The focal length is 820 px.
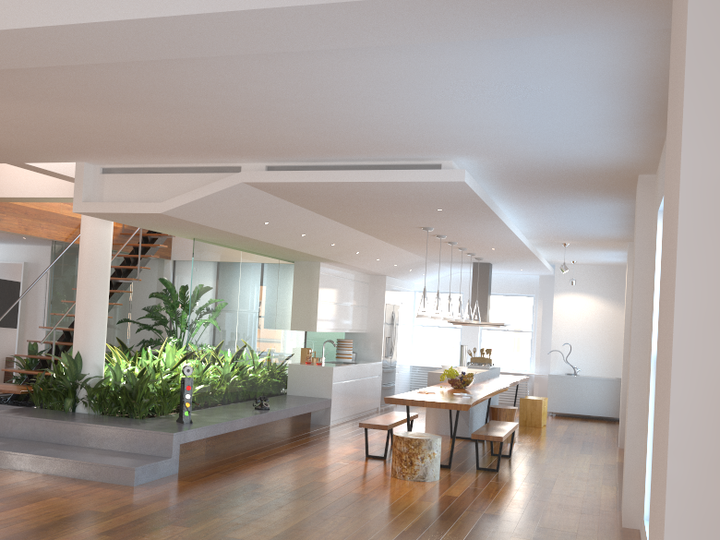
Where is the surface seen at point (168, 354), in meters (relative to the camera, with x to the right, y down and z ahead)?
(-2.16, 0.95, 9.12)

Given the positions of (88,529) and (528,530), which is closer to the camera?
(88,529)

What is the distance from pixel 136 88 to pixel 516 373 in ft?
39.2

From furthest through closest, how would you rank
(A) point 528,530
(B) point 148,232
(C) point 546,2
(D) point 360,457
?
(B) point 148,232, (D) point 360,457, (A) point 528,530, (C) point 546,2

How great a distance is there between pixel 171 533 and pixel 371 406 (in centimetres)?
811

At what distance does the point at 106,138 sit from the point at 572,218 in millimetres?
5140

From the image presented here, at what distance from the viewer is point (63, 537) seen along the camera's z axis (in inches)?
196

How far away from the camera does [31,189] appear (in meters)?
8.56

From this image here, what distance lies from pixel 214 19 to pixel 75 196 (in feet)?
13.9

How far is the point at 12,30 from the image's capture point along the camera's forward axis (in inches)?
139

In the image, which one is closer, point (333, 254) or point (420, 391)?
point (420, 391)

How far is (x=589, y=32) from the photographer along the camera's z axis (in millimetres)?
3271

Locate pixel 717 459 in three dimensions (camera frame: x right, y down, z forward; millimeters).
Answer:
(783, 415, 1815)

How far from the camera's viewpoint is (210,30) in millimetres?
3427

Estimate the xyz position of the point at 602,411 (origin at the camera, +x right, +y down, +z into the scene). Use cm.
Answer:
(416, 243, 1419)

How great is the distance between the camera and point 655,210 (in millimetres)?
6151

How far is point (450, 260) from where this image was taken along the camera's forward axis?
13273mm

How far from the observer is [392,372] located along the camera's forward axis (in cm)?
1438

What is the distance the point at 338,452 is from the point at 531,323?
25.2ft

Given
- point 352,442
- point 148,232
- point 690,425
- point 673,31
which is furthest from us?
point 148,232

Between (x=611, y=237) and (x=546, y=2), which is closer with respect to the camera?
(x=546, y=2)

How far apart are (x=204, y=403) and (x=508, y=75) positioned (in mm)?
6152

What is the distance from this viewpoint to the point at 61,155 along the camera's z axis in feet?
22.3
